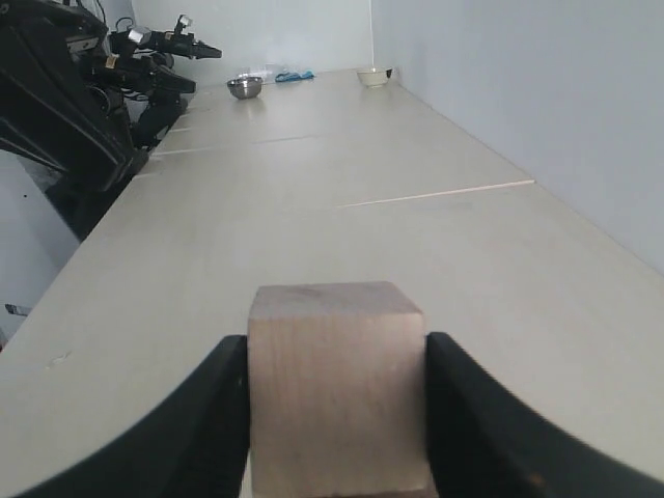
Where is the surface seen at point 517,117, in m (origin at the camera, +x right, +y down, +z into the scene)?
(0.296, -0.176, 0.814)

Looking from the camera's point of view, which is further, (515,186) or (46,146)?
(515,186)

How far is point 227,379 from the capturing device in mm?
95

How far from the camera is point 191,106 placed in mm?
1700

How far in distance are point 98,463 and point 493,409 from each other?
58mm

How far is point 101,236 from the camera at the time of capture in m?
0.80

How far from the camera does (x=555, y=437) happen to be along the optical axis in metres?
0.07

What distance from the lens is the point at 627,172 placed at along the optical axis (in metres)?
0.57

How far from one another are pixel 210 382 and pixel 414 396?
0.142ft

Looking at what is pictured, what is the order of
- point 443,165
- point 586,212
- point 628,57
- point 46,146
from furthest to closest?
point 443,165 > point 586,212 > point 628,57 > point 46,146

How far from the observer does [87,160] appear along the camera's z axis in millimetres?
234

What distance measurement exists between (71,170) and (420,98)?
120.9 cm

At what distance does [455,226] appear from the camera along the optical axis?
686 millimetres

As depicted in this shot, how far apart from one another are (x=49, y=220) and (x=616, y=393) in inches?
52.29

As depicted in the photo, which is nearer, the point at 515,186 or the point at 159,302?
the point at 159,302

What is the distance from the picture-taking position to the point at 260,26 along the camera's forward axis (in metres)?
1.86

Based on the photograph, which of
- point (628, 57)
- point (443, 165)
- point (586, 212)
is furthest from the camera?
point (443, 165)

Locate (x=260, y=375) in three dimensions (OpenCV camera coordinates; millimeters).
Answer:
(-14, 30, 106)

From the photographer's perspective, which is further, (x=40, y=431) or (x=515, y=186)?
(x=515, y=186)

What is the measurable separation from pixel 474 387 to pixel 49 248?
145.7 centimetres

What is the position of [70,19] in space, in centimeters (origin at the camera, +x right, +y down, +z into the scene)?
(-14.4, -11.6, 28.6)

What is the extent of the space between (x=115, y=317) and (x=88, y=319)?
32 millimetres

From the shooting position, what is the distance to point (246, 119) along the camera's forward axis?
1408 millimetres
